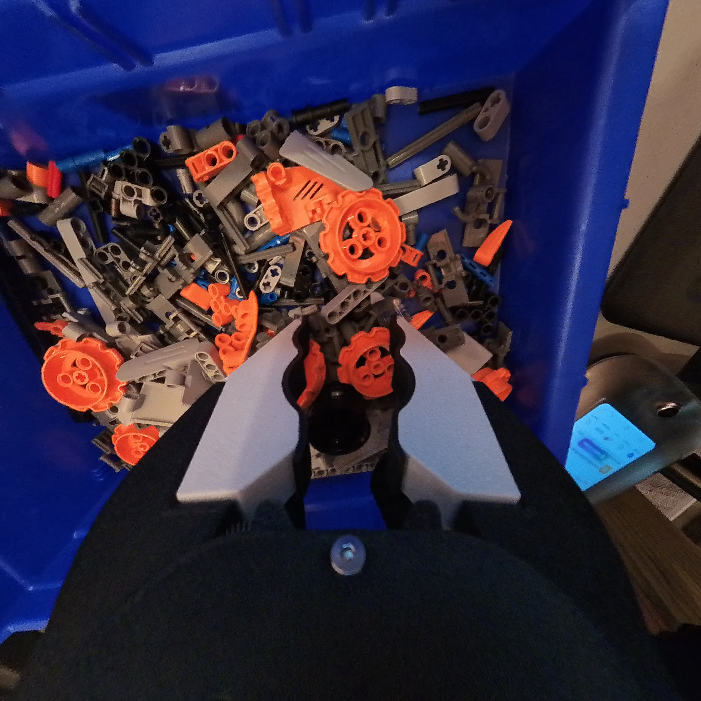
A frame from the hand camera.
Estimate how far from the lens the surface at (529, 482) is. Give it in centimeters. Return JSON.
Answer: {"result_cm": 6.4}
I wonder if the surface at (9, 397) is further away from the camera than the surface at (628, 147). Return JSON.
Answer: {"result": true}
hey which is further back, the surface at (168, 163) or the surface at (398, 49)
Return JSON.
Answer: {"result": "surface at (168, 163)"}
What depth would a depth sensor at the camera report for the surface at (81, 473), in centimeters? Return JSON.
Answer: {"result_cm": 18.2}
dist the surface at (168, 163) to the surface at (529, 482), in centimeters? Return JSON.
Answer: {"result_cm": 17.8}
